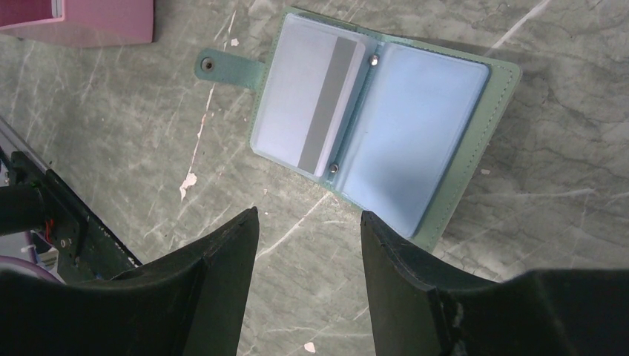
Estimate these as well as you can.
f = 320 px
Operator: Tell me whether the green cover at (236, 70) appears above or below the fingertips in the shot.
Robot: Above.
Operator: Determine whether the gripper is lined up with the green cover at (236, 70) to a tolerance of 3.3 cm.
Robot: No.
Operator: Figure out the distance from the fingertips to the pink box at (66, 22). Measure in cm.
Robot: 24.5 cm.
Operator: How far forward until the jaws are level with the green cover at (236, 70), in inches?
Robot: 4.8 in.
